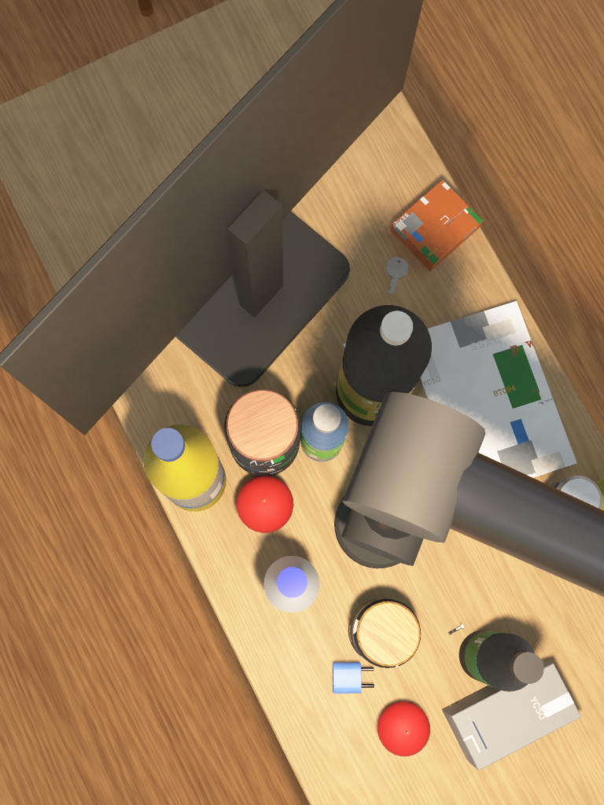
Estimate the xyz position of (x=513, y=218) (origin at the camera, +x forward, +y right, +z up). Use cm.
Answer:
(204.5, 42.1, 36.5)

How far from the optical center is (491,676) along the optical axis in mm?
1076

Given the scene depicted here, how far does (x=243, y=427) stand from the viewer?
1.142 m

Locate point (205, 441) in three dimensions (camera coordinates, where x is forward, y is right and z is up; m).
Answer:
(1.071, -0.100, -0.041)

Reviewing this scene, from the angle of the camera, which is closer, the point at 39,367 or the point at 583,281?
the point at 39,367

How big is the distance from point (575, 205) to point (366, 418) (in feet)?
3.383

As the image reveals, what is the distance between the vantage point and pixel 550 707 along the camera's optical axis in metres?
1.143

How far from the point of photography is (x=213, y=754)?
72.59 inches

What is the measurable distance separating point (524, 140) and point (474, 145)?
0.101 m

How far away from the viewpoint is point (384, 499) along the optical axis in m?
0.725

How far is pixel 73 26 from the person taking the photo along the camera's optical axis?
2.110 metres

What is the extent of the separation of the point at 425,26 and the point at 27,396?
1.101 meters

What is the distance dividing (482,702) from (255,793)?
829mm

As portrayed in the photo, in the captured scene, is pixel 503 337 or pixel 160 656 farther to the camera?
pixel 160 656

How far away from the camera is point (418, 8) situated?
1.045 meters

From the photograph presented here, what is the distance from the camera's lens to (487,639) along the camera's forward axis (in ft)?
3.640

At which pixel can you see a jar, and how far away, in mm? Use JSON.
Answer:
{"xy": [263, 432], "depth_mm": 1141}
